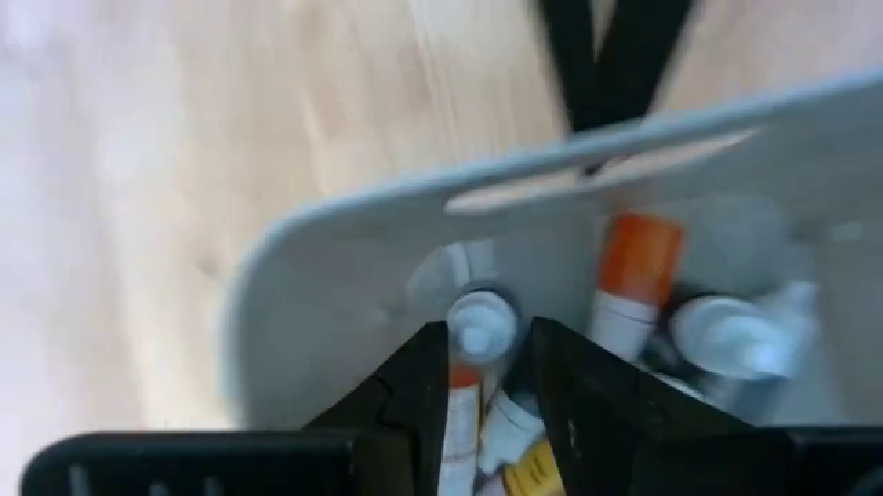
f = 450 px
fingertip approach distance the small white-capped food coloring bottle seen at 482,324 ... 12 mm
